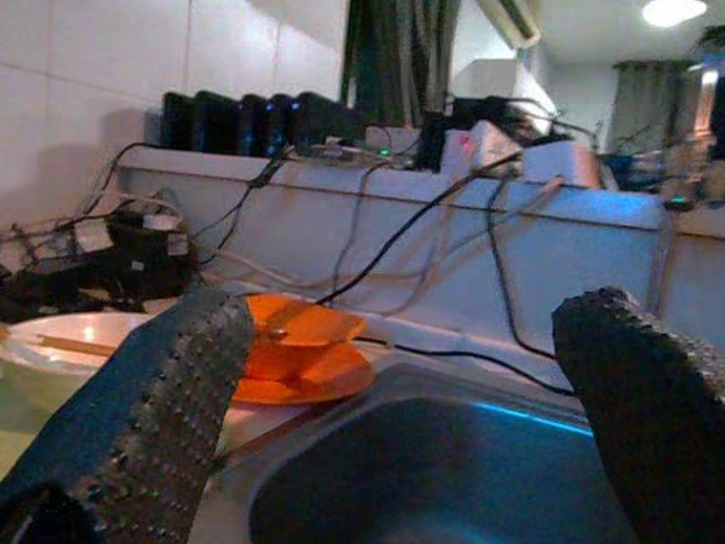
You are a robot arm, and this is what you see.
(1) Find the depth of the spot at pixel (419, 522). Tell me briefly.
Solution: Measured from the camera, the spot at pixel (419, 522) is 566 millimeters away.
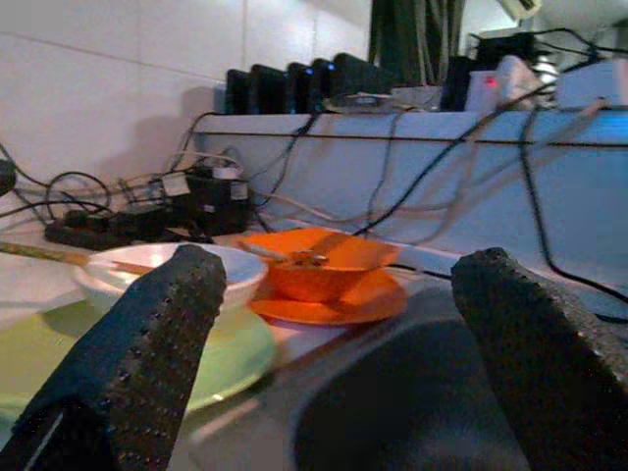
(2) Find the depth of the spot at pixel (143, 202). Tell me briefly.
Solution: Measured from the camera, the spot at pixel (143, 202) is 847 millimeters away.
